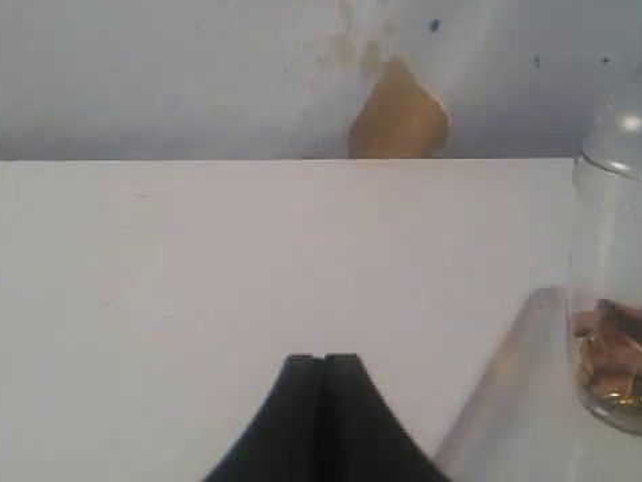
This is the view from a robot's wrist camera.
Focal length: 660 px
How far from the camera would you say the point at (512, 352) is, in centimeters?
The point at (512, 352) sits about 42.2 cm away.
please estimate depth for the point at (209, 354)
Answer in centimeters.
That's 43.9 cm.
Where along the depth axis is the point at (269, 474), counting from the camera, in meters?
Its depth is about 0.078 m.
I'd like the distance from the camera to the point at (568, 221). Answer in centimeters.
Around 58.1 cm.
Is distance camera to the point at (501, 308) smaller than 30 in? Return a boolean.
true
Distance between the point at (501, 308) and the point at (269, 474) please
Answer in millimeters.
Around 409 mm.
